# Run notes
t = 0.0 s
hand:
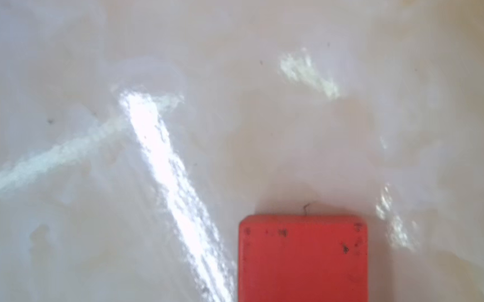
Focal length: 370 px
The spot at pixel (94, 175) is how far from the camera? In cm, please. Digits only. 11.8
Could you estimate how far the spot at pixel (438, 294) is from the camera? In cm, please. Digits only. 9.6
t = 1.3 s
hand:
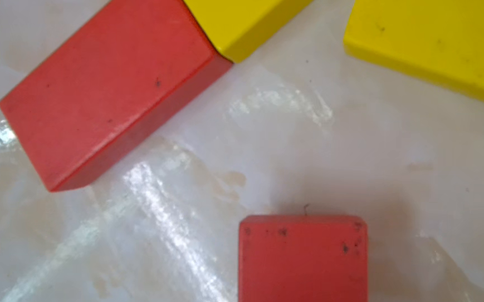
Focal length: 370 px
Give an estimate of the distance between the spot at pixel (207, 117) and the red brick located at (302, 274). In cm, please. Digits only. 5.5
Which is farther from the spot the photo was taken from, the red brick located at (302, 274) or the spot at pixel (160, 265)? spot at pixel (160, 265)
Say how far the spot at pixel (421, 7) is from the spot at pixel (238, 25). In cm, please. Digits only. 4.6
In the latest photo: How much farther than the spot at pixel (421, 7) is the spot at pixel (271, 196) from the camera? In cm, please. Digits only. 2.8
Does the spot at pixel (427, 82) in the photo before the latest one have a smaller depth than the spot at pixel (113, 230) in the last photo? yes
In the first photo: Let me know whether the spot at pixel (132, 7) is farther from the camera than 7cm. yes
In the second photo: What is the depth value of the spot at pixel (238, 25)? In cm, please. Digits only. 9.9
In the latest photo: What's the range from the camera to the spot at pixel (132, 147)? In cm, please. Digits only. 11.9
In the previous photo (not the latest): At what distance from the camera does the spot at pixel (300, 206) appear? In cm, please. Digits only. 10.3
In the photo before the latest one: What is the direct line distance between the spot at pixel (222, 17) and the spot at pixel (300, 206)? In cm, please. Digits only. 5.4
